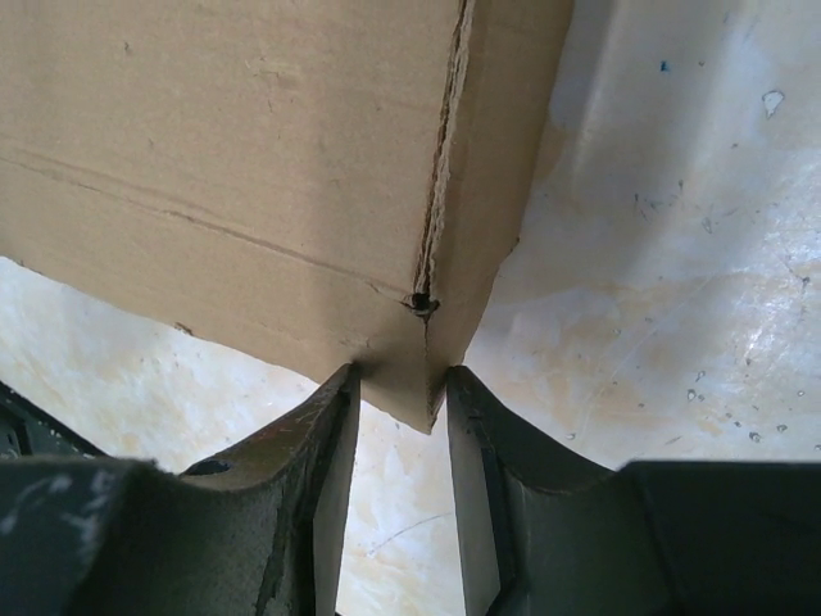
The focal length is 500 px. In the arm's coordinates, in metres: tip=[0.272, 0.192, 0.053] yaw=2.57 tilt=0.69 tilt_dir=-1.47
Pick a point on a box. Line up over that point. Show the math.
Box: pixel (289, 180)
Spot straight below the gripper: (397, 380)
Error right in the picture ~ -0.028 m
Error up in the picture ~ 0.057 m
Picture right, in the arm's axes = (cos(yaw), sin(yaw)) = (cos(2.57), sin(2.57)) = (-0.841, 0.541)
Picture up, in the arm's axes = (-sin(yaw), cos(yaw)) = (-0.541, -0.841)
Move = error right * picture right + error up * picture up = -0.028 * (-0.841, 0.541) + 0.057 * (-0.541, -0.841) = (-0.007, -0.063) m
Goal = tip + move = (0.272, 0.192) + (-0.007, -0.063) = (0.265, 0.129) m
Length of the move = sqrt((-0.007)**2 + (-0.063)**2) = 0.063 m
Lined up to begin with (within 0.02 m)? 0.063 >= 0.02, so no
